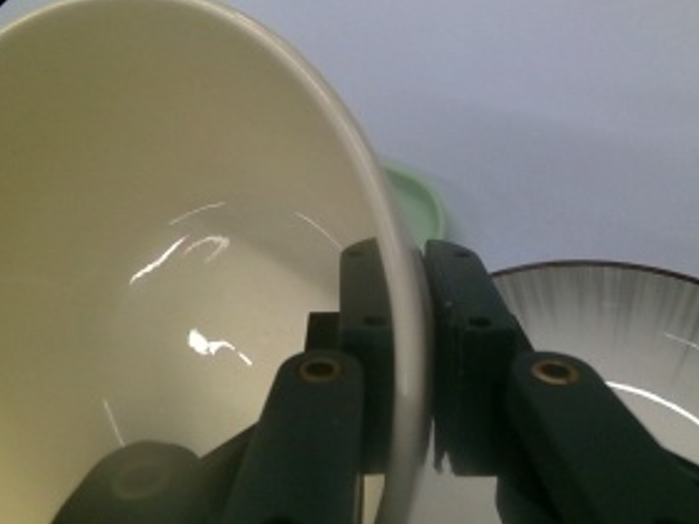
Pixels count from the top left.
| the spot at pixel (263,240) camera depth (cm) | 13.4 |
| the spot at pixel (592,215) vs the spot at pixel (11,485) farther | spot at pixel (592,215) |
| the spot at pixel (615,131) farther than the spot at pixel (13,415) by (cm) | 8.9 |
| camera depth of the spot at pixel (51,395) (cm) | 15.0 |
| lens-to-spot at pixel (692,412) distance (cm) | 17.2 |
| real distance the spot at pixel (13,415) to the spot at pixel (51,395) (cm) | 1.0 |
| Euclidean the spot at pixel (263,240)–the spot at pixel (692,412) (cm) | 14.7 |
